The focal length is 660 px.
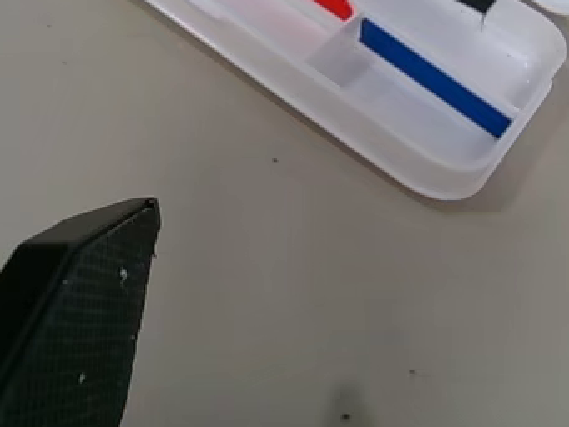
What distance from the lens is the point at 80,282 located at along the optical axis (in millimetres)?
76

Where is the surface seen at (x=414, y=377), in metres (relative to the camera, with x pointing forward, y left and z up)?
(0.172, -0.034, -0.042)

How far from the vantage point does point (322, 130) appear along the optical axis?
0.665 ft

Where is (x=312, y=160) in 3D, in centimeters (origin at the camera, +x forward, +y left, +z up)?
(20.0, -0.9, 1.6)

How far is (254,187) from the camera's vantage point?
192mm

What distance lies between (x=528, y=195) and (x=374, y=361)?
80 mm

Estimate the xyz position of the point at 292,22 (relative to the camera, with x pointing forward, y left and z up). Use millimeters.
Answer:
(222, -3, 66)

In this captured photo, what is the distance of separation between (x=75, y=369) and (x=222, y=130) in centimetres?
13.2

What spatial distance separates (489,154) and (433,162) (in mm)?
24

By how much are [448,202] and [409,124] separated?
28 millimetres

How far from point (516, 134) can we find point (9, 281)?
0.544ft

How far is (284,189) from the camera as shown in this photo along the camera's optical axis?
19.3 cm

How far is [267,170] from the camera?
7.68 inches

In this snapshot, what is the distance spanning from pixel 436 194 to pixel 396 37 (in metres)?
0.066

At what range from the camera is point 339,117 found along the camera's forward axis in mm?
188

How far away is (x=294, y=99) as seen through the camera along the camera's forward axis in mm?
193

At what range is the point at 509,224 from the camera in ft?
0.661

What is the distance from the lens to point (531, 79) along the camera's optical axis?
222 mm
